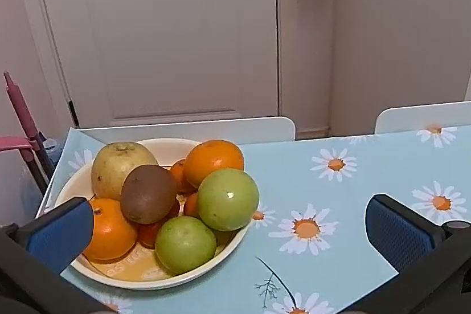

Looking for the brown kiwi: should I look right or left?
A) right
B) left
B

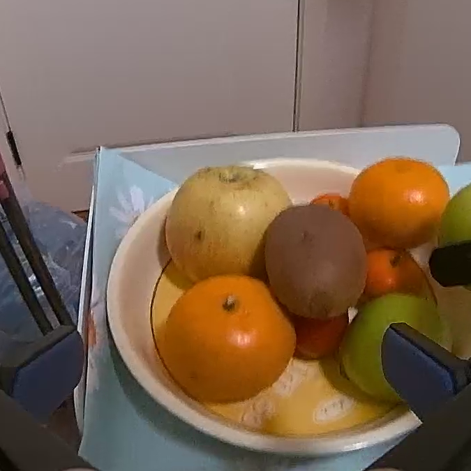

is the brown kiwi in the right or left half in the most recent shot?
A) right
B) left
A

